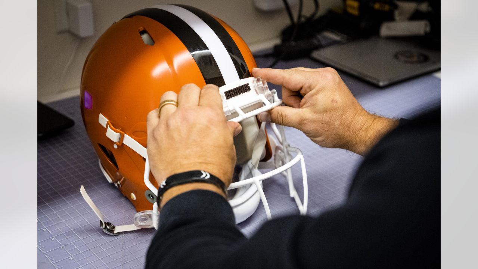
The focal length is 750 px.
Q: Give the 3D distance separating the orange football helmet @ (162,70) and the silver laptop @ (380,59).
A: 69.8 cm
Q: Determine the additional camera distance of the silver laptop @ (380,59) over the surface at (137,105).
A: 56.1 cm
Q: How far is the orange football helmet from where the picture was taken?
A: 102.5 cm
Q: I'm wondering how far the surface at (169,45) is from the surface at (416,5).
A: 87.2 cm
Q: Guess how far the surface at (169,45) is from the lens.
A: 104.6 cm
Q: So how far away from us is the surface at (436,201) in this picture?
A: 68.9 cm
